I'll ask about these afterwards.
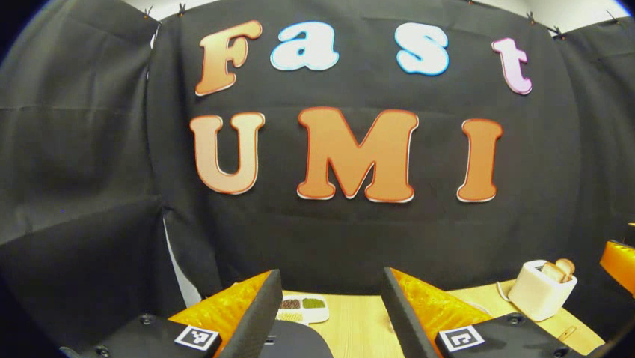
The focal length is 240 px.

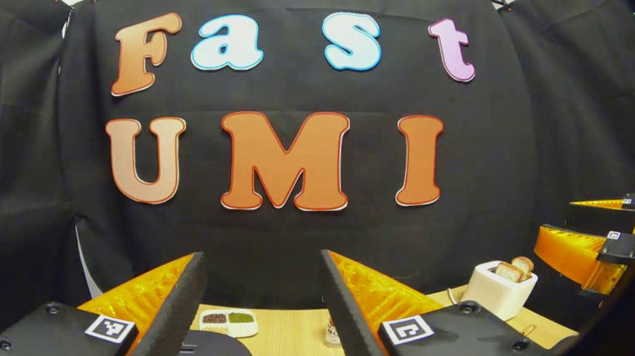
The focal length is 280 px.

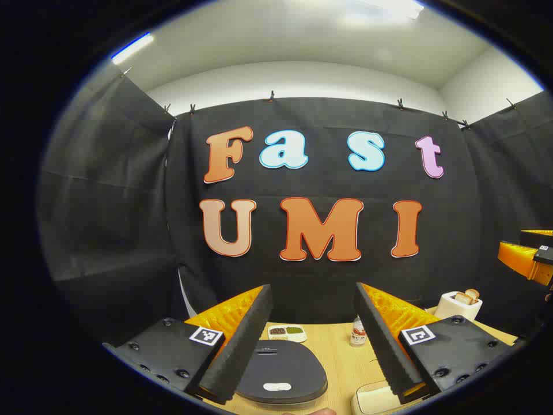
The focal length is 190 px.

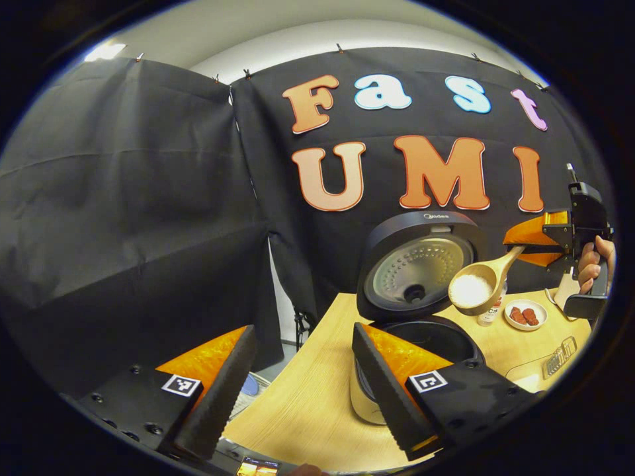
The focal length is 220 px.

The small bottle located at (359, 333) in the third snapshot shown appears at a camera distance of 16.4in.
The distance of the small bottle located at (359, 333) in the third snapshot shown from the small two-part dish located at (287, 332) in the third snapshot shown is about 12.8in.
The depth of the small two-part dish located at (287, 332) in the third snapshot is 24.1in.
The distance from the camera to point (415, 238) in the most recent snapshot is 10.6in.
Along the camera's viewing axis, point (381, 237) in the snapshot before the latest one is 26.1in out.
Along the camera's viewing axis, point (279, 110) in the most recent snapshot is 34.2in out.
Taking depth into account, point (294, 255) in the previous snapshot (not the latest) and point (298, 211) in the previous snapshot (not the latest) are 8.5in apart.
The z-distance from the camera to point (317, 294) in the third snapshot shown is 29.3in.
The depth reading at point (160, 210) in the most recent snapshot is 20.2in.
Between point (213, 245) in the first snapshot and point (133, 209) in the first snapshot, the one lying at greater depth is point (213, 245) in the first snapshot.
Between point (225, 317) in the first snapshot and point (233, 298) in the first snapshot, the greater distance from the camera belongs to point (233, 298) in the first snapshot.
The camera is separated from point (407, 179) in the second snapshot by 27.6in.
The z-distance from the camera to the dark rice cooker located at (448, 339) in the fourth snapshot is 12.5in.
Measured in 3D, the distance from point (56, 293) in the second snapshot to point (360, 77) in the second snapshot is 54.7in.
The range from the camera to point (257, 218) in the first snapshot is 31.6in.
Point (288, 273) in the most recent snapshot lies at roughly 44.1in from the camera.
